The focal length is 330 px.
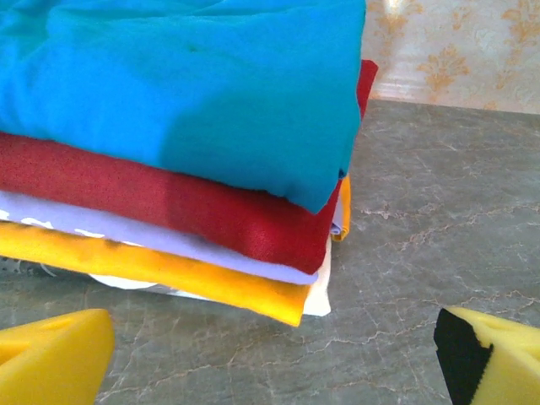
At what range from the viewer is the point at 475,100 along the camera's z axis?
1.349ft

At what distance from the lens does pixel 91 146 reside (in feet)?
0.473

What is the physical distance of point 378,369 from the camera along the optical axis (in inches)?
6.79

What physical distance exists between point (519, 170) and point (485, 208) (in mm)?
81

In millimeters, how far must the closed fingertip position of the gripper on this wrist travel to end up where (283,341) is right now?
100

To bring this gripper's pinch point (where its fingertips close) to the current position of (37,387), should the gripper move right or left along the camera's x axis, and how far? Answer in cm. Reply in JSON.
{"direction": "left", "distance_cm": 4.8}

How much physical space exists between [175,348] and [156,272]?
45 millimetres

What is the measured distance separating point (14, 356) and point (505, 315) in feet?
0.772

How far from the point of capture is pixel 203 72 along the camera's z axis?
5.46 inches

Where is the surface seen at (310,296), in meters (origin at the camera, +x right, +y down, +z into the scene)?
(0.024, 0.051, 0.181)

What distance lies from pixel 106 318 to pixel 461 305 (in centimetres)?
19.8

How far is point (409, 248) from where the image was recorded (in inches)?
9.25

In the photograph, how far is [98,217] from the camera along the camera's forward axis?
0.169m

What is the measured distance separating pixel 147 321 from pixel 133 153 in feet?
0.345

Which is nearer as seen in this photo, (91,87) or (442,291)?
(91,87)

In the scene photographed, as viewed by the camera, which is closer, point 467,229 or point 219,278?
point 219,278

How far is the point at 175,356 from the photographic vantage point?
0.580ft

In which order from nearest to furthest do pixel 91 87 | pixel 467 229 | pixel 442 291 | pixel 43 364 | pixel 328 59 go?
pixel 43 364 < pixel 91 87 < pixel 328 59 < pixel 442 291 < pixel 467 229

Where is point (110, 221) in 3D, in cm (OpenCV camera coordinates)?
(-7.9, 0.9, 16.8)

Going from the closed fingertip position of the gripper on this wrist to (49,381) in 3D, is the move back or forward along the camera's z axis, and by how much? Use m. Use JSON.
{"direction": "back", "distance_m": 0.023}

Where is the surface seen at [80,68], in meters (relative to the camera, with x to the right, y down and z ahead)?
(-0.077, -0.056, 0.136)

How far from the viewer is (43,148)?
15.8 centimetres

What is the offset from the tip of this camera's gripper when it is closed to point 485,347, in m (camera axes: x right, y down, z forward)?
(0.047, -0.003, -0.022)

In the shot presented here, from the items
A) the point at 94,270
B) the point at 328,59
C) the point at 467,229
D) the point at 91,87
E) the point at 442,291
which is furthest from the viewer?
the point at 467,229

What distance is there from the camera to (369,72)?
256 mm

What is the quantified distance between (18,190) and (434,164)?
0.322 meters

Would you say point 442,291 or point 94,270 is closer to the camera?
point 94,270
